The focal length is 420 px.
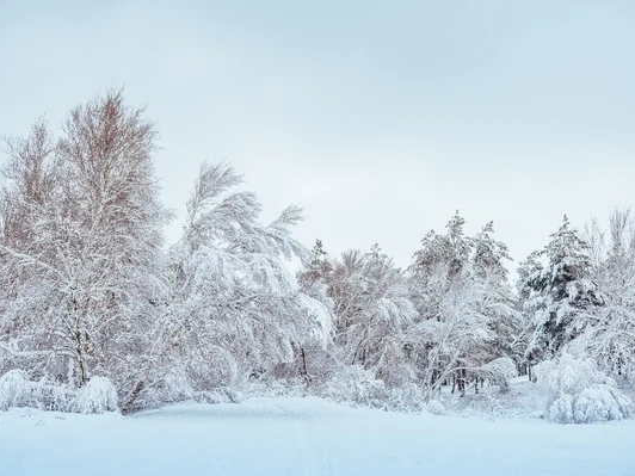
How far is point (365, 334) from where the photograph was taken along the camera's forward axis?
982 inches

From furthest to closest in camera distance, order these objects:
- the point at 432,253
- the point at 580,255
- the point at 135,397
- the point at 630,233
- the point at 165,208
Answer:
the point at 432,253 > the point at 580,255 > the point at 630,233 > the point at 165,208 > the point at 135,397

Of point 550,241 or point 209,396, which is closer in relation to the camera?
point 209,396

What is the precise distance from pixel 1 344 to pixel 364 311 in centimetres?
1791

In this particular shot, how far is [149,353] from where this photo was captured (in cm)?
1081

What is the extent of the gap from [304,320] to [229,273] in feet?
8.76

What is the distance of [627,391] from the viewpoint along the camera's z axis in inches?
726

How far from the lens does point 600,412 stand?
1141 centimetres

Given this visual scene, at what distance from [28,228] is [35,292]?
197 cm

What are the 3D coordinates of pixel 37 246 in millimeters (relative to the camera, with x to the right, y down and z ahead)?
(-6975, 210, 10486)

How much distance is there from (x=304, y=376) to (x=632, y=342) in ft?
49.3

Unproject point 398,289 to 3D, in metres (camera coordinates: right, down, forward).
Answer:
(4.40, 2.81, 23.06)

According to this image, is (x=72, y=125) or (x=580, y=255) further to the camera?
(x=580, y=255)

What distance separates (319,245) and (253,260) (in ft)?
68.0

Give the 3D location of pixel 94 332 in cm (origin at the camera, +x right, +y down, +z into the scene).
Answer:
(-538, 228, 1017)

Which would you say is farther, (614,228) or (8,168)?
(614,228)

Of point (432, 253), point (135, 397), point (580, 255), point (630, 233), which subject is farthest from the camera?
point (432, 253)

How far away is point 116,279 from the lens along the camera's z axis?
1062 cm

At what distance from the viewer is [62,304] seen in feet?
32.9

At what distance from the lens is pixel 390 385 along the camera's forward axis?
73.6 feet

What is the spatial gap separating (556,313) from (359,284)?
10.9m

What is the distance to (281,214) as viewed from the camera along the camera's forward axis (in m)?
13.0

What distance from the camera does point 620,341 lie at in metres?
17.4
